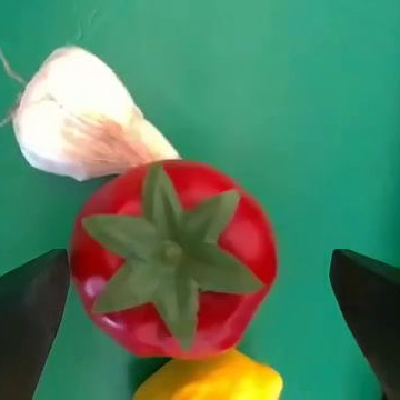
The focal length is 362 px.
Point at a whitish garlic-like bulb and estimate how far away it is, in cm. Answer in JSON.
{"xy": [80, 127], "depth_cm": 11.4}
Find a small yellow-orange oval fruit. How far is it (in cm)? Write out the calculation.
Position in the image: (210, 381)
Edge pixels: (152, 373), (279, 373)
Span in pixels = 279 - 152 = 127 px
True span ≈ 5.2 cm
Distance from the camera = focal length * true span / span in pixels = 362 * 5.2 / 127 = 14.8 cm
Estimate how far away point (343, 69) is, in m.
0.16
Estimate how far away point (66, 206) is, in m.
0.16
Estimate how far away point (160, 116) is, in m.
0.15
